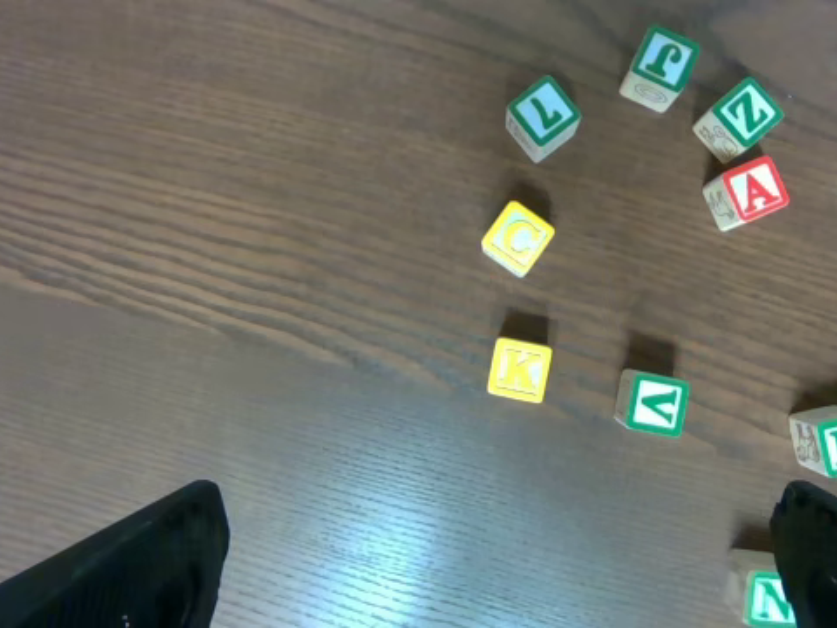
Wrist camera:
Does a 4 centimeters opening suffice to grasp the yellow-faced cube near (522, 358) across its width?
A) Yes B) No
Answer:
A)
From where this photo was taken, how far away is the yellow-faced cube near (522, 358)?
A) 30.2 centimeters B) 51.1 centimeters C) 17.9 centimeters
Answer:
A)
